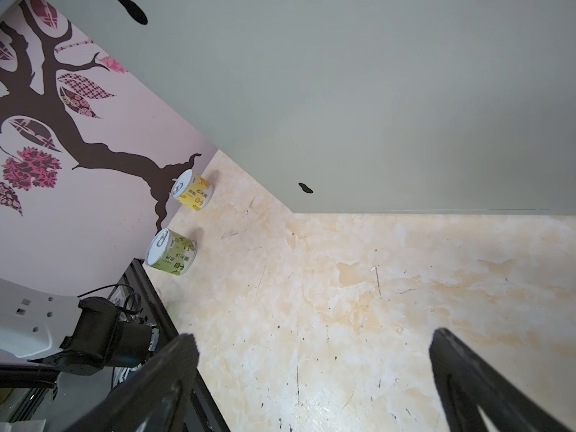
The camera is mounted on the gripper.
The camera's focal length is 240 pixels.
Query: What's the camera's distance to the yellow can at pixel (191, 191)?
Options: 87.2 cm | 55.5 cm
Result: 55.5 cm
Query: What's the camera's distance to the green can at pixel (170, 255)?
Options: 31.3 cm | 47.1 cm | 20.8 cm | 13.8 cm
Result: 47.1 cm
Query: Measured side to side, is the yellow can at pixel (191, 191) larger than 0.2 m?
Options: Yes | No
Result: No
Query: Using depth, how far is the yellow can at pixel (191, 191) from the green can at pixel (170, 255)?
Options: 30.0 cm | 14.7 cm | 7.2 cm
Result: 14.7 cm
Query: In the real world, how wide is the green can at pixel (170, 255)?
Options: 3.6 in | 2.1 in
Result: 3.6 in
